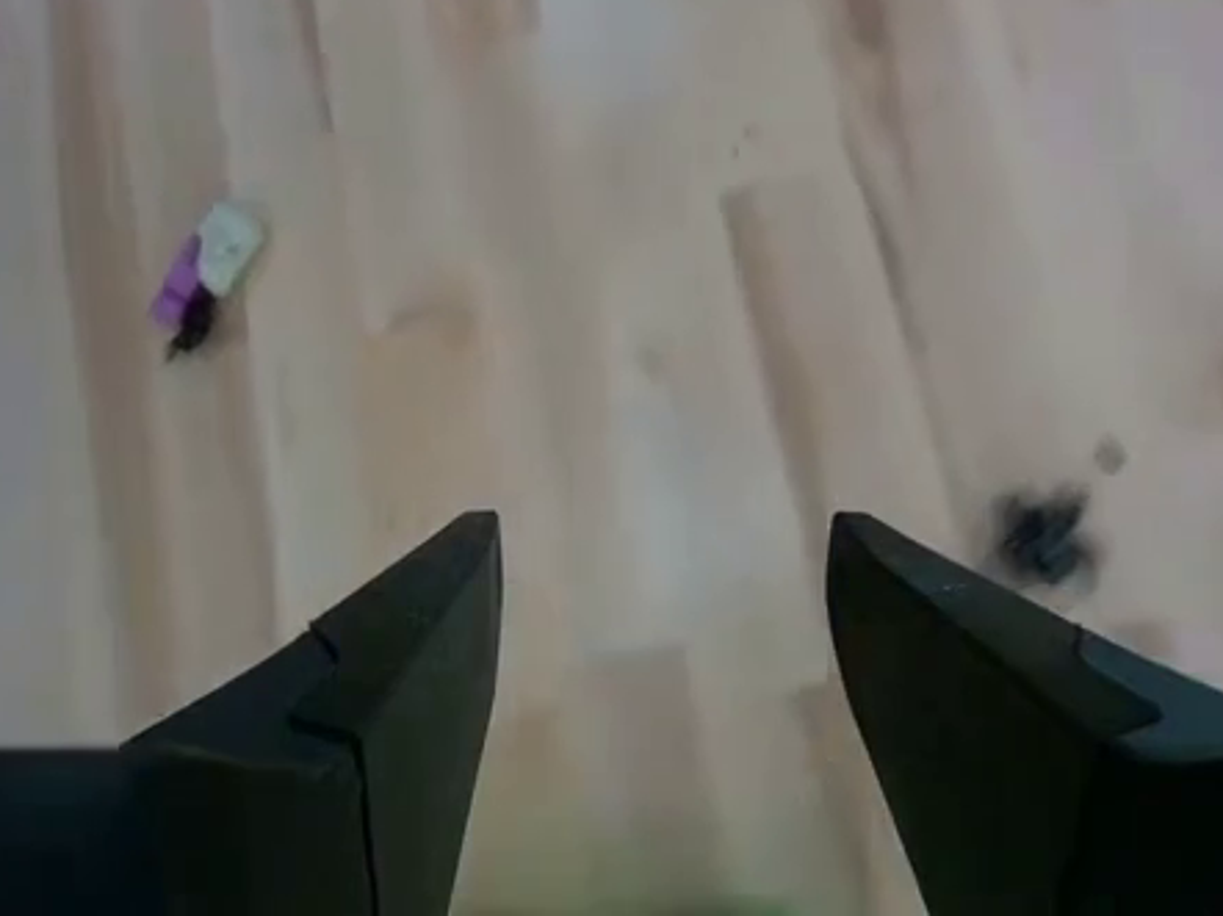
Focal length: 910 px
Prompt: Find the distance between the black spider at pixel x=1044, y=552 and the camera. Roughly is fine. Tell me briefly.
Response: Roughly 10 inches from the viewpoint.

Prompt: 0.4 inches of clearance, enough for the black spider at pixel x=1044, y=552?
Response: No

